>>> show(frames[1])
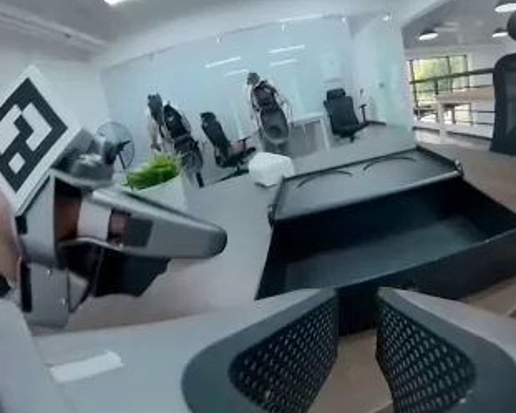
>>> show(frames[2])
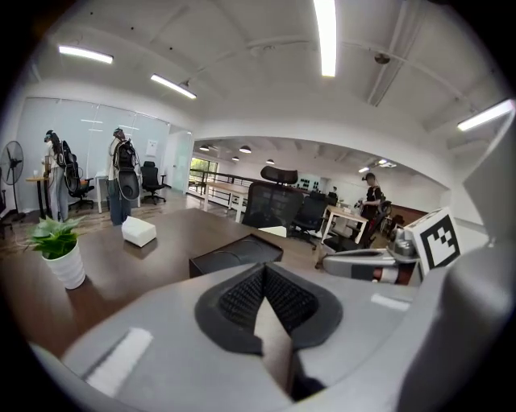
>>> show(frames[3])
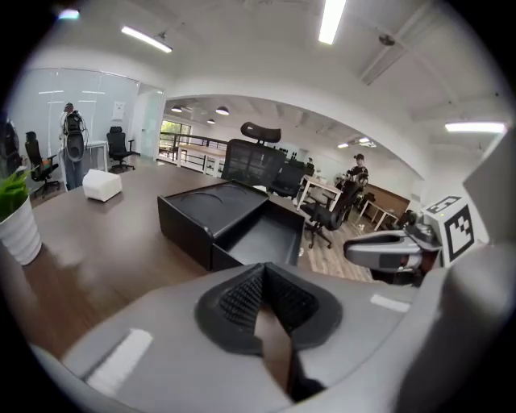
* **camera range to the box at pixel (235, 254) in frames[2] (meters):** 0.32
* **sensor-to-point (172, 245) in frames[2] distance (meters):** 0.37
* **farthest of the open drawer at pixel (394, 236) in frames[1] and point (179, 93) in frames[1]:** point (179, 93) in frames[1]
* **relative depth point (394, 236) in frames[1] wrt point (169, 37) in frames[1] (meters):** -3.38
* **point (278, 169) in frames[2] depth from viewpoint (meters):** 1.14
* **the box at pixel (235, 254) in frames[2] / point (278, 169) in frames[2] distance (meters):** 0.98
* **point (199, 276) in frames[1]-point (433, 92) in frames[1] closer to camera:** point (199, 276) in frames[1]
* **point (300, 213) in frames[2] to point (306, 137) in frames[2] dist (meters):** 1.66
